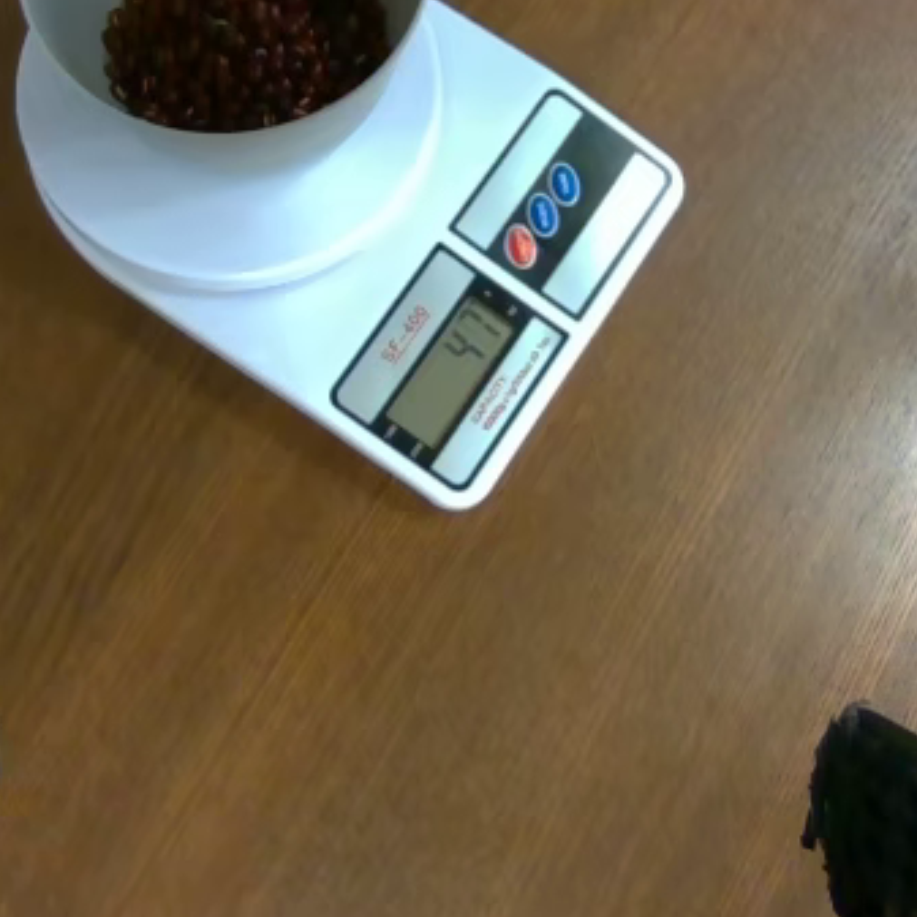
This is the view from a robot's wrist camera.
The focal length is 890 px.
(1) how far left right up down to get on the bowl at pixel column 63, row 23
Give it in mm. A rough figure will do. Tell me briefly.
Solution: Move 106 mm left and 68 mm up.
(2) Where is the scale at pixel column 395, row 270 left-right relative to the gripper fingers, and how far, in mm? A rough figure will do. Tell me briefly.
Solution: About 7 mm left.
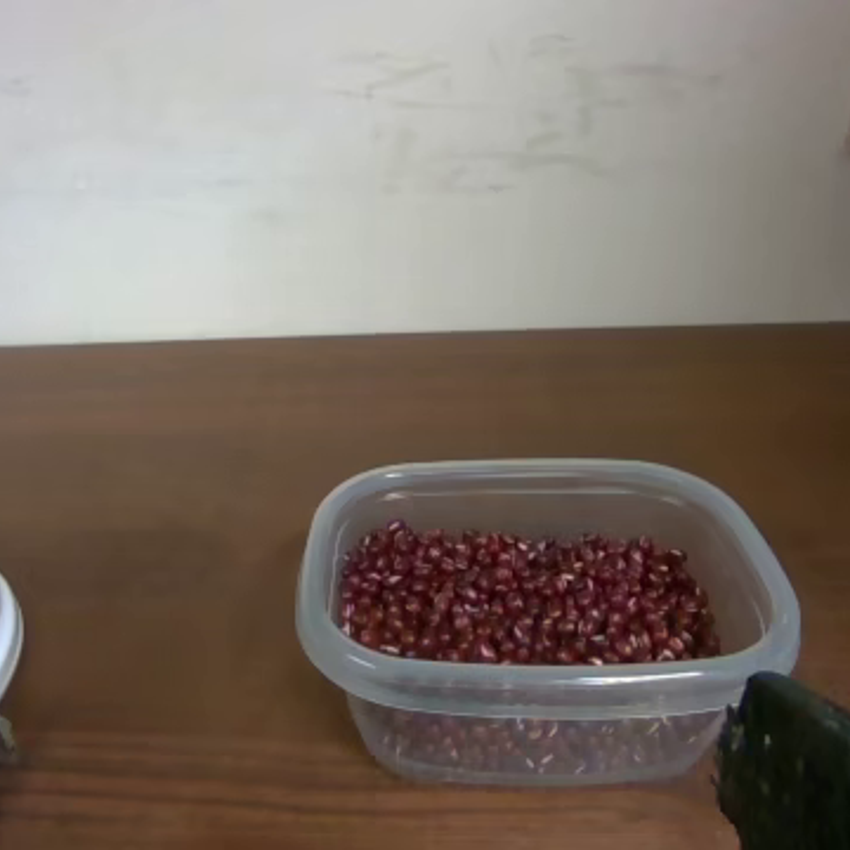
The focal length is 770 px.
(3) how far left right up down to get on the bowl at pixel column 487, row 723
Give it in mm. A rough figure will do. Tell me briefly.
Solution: Move 36 mm right and 111 mm down.
